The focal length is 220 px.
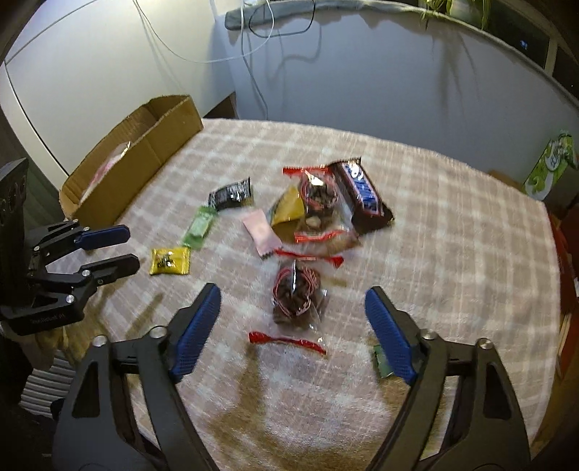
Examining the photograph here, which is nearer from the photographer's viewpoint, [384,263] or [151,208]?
[384,263]

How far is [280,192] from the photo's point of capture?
0.226 metres

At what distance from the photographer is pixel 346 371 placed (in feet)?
0.426

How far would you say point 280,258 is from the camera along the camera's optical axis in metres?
0.187

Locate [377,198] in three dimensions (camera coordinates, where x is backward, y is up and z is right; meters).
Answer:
(-0.186, 0.026, 0.076)

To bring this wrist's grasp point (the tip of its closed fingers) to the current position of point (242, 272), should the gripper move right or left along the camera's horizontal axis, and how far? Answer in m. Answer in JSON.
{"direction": "left", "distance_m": 0.042}

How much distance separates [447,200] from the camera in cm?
19.5

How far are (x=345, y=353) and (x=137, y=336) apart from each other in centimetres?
18.5

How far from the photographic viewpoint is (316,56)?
509 mm

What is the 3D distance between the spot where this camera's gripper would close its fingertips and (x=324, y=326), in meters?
0.048

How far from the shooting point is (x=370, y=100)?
564 millimetres

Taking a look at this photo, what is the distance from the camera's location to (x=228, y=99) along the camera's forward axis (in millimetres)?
726

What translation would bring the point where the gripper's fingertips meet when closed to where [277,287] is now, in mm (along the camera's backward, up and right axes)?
(-15, -3, -10)

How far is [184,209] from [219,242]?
0.070 metres

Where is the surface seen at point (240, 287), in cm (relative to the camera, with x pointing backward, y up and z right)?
(-17.7, -4.9, -4.2)

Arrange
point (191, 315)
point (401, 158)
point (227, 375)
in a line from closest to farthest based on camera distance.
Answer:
1. point (191, 315)
2. point (227, 375)
3. point (401, 158)

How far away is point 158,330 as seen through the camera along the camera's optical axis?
0.070 m

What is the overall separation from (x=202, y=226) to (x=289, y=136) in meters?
0.162

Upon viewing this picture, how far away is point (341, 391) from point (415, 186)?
20.6cm

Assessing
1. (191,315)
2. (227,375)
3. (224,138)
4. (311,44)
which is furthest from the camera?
(311,44)

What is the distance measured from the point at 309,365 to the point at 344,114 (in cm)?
70.8

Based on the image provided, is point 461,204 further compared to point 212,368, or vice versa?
point 461,204

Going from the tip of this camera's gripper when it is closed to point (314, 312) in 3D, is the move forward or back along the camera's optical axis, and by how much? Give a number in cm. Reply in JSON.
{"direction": "forward", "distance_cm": 2.7}

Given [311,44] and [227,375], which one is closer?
[227,375]

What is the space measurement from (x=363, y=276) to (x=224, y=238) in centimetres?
12.9

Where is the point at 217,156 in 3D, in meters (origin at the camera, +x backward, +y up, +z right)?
(-0.275, 0.095, -0.097)

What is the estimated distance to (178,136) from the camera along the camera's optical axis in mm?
286
